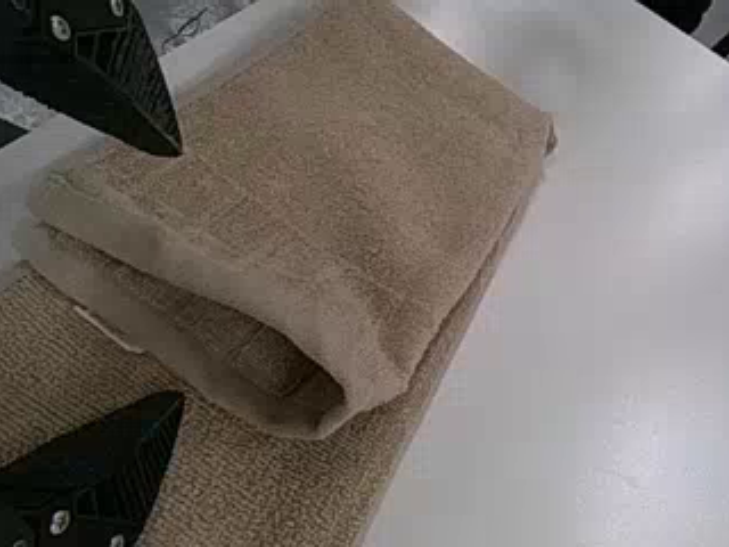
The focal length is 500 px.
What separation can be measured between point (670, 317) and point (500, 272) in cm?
12.0

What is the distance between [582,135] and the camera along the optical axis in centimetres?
36.9

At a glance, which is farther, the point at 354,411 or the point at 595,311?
the point at 595,311

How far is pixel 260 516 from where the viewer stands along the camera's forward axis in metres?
0.171

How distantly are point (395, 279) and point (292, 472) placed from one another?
3.71 inches

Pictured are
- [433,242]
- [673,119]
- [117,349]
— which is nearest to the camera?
[117,349]

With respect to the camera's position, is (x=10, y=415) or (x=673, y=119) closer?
(x=10, y=415)

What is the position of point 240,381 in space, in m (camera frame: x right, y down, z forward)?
(-0.047, 0.041, 0.191)

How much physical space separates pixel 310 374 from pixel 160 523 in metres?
0.072

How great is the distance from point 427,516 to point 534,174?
0.208 metres

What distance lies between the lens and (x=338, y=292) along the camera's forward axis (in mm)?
216

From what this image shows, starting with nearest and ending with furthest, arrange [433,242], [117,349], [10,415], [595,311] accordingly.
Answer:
[10,415] → [117,349] → [433,242] → [595,311]

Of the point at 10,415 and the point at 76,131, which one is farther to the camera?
the point at 76,131

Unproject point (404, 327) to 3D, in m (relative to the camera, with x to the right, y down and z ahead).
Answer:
(0.018, 0.024, 0.218)

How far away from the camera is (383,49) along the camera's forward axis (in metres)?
0.320

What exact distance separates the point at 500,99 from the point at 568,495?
242 millimetres

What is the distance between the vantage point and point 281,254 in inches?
8.57

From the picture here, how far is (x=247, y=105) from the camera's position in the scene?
0.263 meters

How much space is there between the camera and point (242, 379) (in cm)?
19.1

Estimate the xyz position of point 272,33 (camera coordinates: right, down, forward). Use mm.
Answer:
(-58, -151, 310)

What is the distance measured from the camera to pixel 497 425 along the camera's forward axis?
0.222 m

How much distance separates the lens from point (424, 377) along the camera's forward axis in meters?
0.219

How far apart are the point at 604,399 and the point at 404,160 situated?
0.164m
